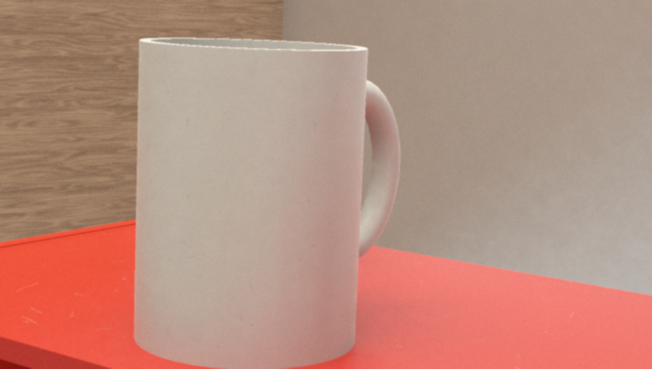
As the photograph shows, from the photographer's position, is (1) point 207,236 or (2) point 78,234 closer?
(1) point 207,236

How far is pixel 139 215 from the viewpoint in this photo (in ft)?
1.234

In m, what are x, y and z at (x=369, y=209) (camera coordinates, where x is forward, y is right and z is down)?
(0.431, 0.015, 0.009)

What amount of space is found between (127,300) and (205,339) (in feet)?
0.271

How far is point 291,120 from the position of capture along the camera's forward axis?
0.352 meters

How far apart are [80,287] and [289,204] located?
0.128 metres

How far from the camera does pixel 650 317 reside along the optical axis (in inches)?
17.39

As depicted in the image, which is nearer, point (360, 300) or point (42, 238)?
point (360, 300)

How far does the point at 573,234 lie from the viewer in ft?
11.010

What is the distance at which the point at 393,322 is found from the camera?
420mm

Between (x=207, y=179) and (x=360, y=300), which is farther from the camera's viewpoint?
(x=360, y=300)

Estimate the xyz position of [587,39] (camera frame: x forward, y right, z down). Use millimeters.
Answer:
(3280, 686, -381)

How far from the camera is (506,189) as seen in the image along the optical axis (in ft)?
11.524

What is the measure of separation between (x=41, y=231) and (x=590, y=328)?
10.921 ft

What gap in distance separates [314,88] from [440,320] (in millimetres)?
110

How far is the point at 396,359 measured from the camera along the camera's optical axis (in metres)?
0.377

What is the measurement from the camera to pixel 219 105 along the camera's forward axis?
0.350m
